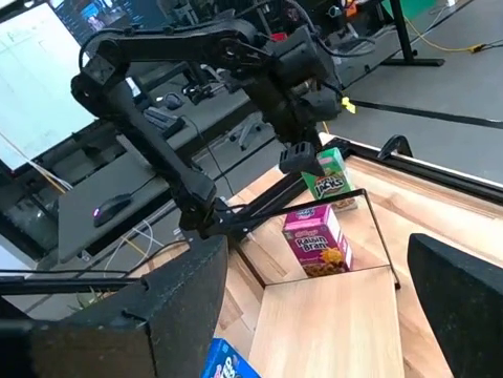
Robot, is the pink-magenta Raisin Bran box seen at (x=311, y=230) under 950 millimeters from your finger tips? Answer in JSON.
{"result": true}
